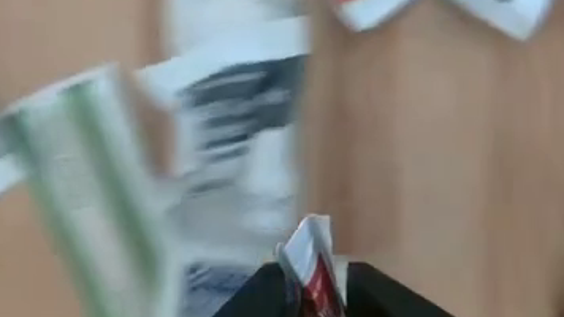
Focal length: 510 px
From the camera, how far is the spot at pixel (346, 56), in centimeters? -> 13.7
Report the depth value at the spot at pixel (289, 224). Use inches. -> 5.3
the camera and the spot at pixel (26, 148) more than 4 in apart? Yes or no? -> yes
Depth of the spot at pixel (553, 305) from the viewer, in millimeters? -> 139
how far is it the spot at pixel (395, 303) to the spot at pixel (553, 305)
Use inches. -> 3.2
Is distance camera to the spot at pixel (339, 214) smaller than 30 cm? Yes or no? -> yes
